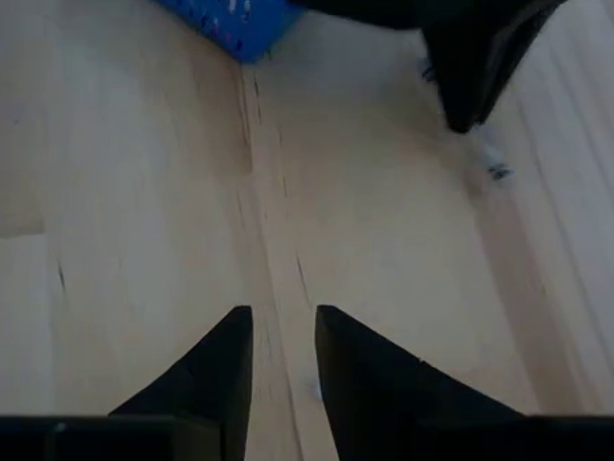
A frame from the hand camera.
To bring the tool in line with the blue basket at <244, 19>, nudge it left.
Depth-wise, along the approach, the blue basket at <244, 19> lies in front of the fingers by 130 millimeters.
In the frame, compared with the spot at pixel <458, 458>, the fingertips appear higher.
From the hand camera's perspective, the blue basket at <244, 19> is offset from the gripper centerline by 79 millimeters up.
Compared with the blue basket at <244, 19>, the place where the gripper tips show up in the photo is lower.
